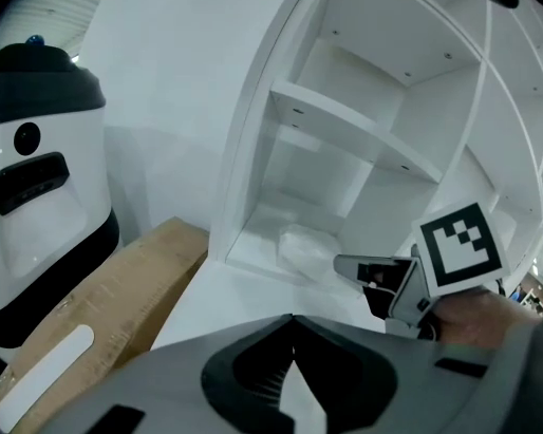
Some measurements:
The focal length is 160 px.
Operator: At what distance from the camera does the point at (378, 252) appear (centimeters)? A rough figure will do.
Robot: 25 cm
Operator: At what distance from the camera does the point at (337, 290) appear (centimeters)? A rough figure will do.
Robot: 25 cm
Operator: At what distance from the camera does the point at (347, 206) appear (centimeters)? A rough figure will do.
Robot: 45 cm
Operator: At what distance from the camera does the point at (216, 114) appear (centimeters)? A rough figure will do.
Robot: 41 cm
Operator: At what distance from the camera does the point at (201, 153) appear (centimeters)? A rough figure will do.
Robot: 46 cm
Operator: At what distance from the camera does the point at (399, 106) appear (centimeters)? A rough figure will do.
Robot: 29 cm
